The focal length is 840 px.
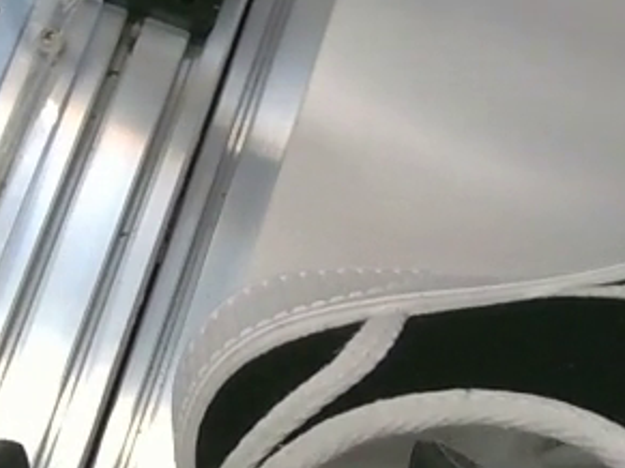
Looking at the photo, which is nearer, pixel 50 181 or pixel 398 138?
pixel 50 181

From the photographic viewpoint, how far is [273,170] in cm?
38.8

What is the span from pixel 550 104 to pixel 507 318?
0.931 ft

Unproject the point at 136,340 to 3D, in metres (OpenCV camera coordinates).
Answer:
(-0.075, 0.045, 0.352)

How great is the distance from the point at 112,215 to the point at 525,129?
7.88 inches

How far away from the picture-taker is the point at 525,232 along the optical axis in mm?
404

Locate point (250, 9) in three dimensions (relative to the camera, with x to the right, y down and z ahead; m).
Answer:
(-0.030, -0.105, 0.415)

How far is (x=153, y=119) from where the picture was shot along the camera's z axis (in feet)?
1.26

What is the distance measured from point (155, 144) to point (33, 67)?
0.211 ft

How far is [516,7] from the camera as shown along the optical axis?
443mm

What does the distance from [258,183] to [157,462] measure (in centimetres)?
13.2

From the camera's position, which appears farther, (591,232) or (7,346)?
(591,232)

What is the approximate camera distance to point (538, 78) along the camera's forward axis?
17.02 inches

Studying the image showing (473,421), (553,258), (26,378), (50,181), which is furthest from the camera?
(553,258)

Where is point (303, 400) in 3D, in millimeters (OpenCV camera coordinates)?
(-2, 31, 157)

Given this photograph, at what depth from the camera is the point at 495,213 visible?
40.5 centimetres

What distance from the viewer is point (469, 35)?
17.01 inches

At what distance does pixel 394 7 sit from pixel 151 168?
146 mm

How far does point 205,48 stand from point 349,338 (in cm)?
26.4

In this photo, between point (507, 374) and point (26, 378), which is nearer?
point (507, 374)

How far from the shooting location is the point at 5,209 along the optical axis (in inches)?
14.00

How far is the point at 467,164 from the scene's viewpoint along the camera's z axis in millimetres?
410

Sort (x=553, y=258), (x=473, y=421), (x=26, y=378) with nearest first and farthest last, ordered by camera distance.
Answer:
(x=473, y=421) < (x=26, y=378) < (x=553, y=258)
